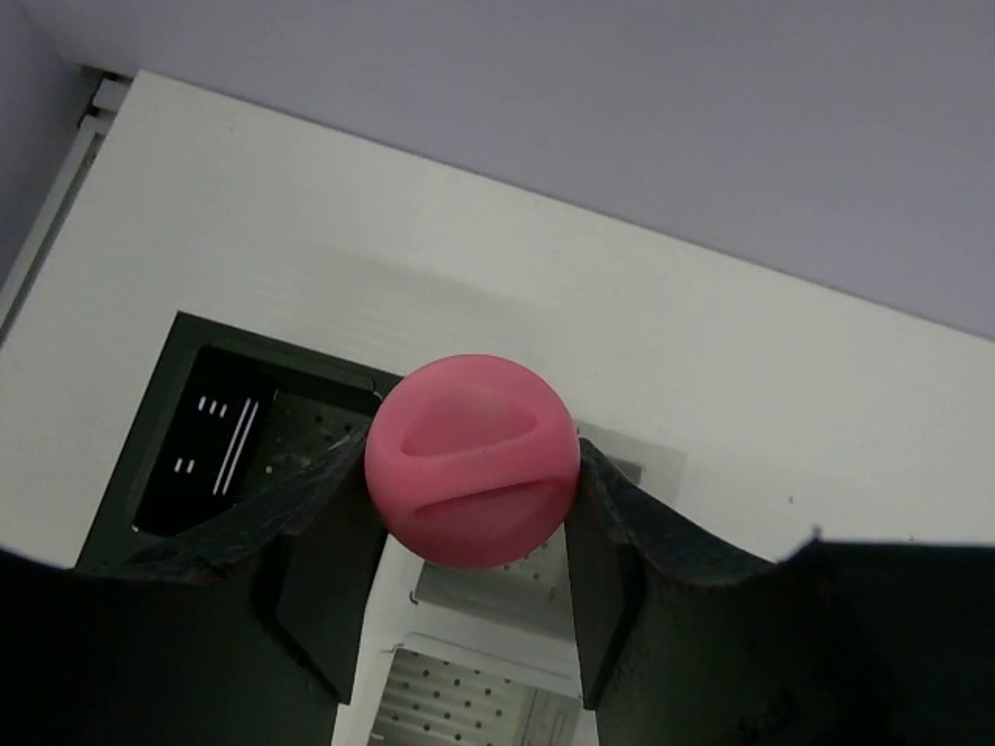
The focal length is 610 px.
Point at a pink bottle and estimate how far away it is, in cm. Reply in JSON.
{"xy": [471, 446], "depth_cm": 12.1}
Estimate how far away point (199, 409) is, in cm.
25.7
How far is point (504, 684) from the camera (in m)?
0.33
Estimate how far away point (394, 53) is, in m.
0.32
